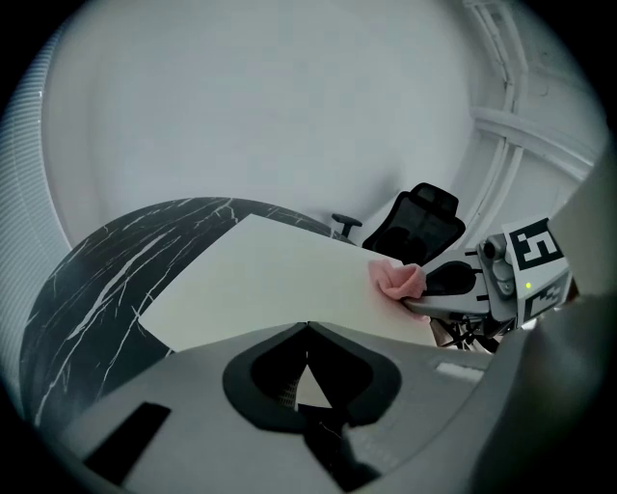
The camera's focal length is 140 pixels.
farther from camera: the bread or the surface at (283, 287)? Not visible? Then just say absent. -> absent
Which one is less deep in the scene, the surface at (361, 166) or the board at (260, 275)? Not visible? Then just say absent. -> The board at (260, 275) is nearer the lens.
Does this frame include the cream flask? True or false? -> false
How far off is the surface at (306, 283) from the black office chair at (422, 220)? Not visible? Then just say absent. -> 1.061 m or so.
